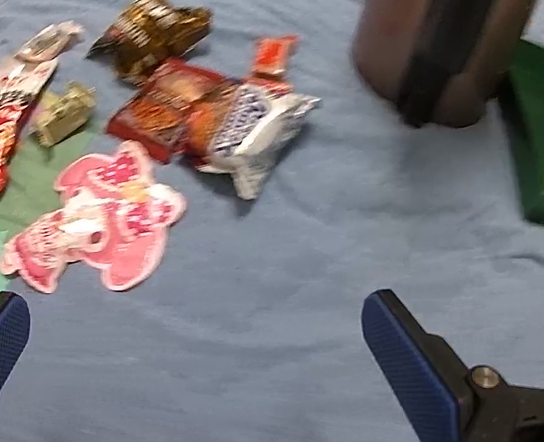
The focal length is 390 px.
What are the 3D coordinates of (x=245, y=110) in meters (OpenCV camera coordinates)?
(-0.016, -0.070, 0.243)

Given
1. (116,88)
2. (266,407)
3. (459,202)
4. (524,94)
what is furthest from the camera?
(524,94)

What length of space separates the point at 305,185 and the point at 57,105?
187 millimetres

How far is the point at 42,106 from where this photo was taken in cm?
26.6

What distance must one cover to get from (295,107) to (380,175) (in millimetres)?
73

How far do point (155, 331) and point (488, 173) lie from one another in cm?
26.0

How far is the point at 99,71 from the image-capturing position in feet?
0.936

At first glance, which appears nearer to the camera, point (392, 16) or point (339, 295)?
point (339, 295)

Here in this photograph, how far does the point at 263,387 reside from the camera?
0.629ft

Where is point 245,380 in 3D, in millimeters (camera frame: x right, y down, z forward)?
(-11, 83, 193)

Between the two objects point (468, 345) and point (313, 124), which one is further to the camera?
point (313, 124)

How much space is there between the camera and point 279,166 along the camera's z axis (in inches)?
10.14

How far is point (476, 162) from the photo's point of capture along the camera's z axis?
277mm

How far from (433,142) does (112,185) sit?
23.4 cm

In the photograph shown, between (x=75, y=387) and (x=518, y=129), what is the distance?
14.14 inches

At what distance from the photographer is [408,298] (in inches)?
8.67

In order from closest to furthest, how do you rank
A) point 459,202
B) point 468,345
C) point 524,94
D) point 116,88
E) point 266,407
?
point 266,407 → point 468,345 → point 459,202 → point 116,88 → point 524,94

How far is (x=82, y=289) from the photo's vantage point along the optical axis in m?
0.206

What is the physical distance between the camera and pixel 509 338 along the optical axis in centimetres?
21.0

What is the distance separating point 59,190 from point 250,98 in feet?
0.464

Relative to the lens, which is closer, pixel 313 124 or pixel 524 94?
pixel 313 124

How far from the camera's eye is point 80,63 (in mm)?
289

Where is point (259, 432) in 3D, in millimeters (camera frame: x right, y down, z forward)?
(-2, 107, 181)
